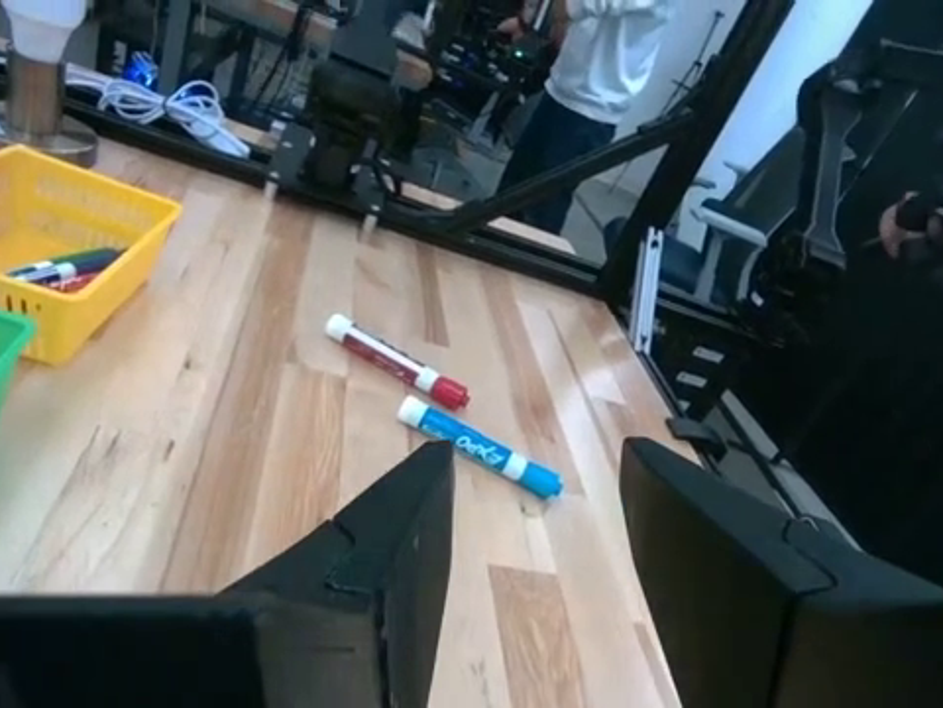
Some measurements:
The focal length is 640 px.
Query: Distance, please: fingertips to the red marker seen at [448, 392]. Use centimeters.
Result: 36.7
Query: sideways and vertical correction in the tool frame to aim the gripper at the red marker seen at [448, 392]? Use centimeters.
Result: left 3.9 / down 12.9
